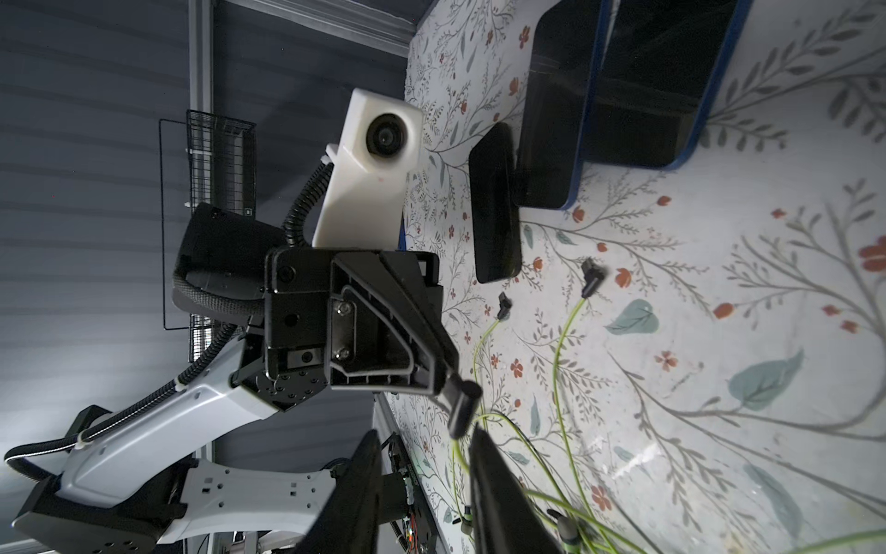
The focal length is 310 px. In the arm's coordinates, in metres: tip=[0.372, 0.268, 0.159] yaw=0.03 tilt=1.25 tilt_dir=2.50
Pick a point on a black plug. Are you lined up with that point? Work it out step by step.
Black plug: at (463, 400)
Where the gripper would land if it went straight down: (712, 406)
Error right in the image: about 0.005 m (as if seen from straight overhead; perspective puts the point's pixel left of the landing spot)
Error up in the image: about 0.014 m
Image right, in the arm's axes = (cos(yaw), sin(yaw)) = (cos(0.03), sin(0.03)) = (1.000, 0.030)
Image up, in the arm's axes = (-sin(yaw), cos(yaw)) = (-0.030, 1.000)
Move = error right * image right + error up * image up = 0.005 * (1.000, 0.030) + 0.014 * (-0.030, 1.000) = (0.005, 0.014) m
Goal = tip + move = (0.372, 0.268) + (0.005, 0.014) = (0.377, 0.282) m
Distance to move = sqrt(0.005^2 + 0.014^2) = 0.015 m
Lined up (within 0.02 m)? 0.015 < 0.02, so yes
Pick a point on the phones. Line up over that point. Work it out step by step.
Phones: at (496, 206)
Where the gripper would land if it went straight down: (712, 406)
Error right in the image: about -0.153 m
Error up in the image: about 0.147 m
Image right, in the arm's axes = (cos(yaw), sin(yaw)) = (cos(0.03), sin(0.03)) = (1.000, 0.030)
Image up, in the arm's axes = (-sin(yaw), cos(yaw)) = (-0.030, 1.000)
Move = error right * image right + error up * image up = -0.153 * (1.000, 0.030) + 0.147 * (-0.030, 1.000) = (-0.157, 0.142) m
Goal = tip + move = (0.372, 0.268) + (-0.157, 0.142) = (0.215, 0.410) m
Distance to move = sqrt((-0.157)^2 + 0.142^2) = 0.212 m
Lined up already (within 0.02 m)? 0.212 >= 0.02, so no
